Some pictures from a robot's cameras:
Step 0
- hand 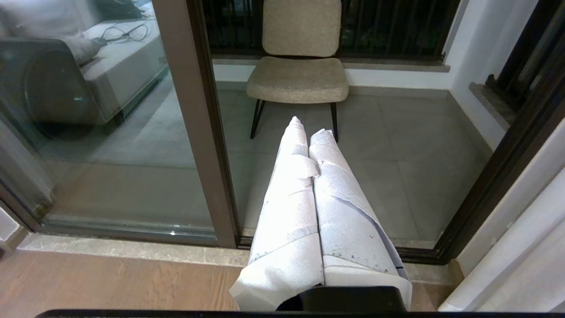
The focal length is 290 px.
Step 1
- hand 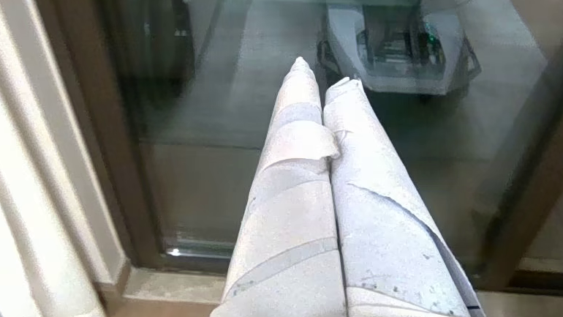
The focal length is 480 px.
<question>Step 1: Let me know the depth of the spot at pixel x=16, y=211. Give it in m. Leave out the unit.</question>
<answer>0.82</answer>
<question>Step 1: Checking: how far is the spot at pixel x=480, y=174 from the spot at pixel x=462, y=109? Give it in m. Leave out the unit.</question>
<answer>0.20</answer>
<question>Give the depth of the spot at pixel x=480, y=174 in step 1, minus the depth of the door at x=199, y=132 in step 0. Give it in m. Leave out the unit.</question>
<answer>0.15</answer>
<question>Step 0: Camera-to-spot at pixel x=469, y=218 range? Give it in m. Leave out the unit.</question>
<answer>1.04</answer>
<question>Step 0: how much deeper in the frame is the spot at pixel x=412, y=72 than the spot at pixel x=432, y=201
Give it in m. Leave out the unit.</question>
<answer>0.67</answer>
